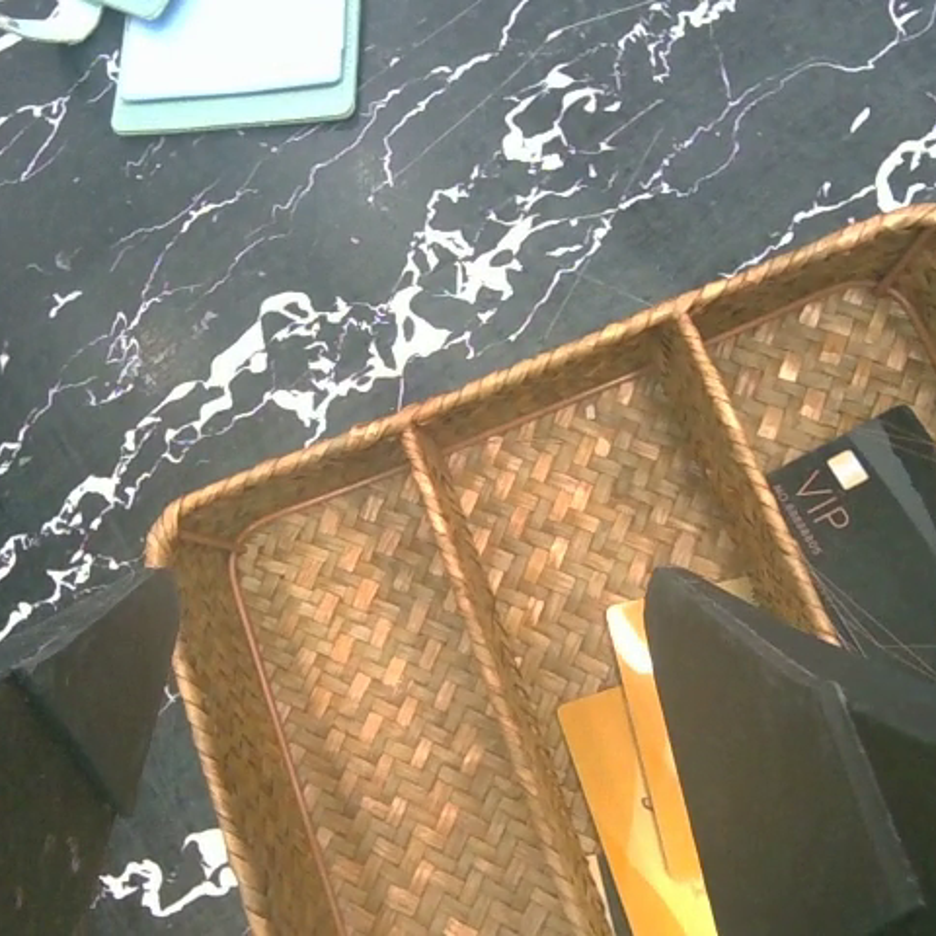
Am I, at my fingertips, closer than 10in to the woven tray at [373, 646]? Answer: yes
